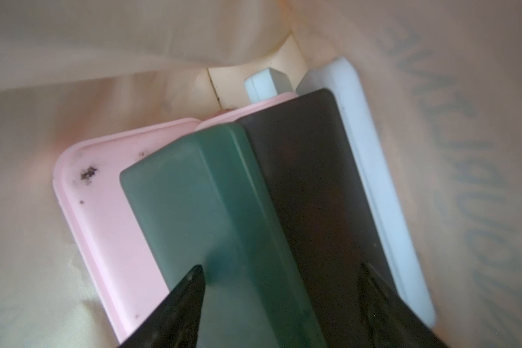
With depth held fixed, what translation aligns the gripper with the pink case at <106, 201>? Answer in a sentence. Move the gripper 0.098 m to the left and 0.012 m up.
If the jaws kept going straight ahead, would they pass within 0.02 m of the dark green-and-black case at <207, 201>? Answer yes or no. no
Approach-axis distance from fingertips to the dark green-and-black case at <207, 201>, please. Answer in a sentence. It's 0.009 m.
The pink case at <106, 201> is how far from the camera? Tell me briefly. Around 0.122 m.
